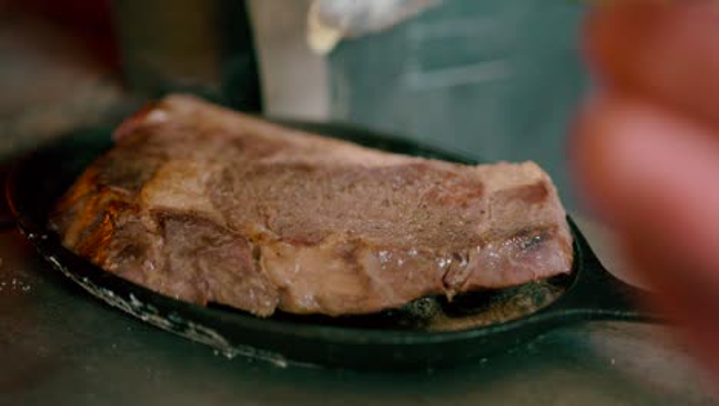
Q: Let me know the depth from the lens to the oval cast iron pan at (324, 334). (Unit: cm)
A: 45.4 cm
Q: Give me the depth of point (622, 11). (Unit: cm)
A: 30.4 cm
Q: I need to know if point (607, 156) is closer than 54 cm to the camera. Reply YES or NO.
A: YES
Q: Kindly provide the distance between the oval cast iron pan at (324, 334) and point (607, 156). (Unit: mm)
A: 178 mm
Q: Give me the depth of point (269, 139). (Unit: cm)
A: 59.5 cm
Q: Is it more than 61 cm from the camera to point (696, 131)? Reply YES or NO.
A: NO
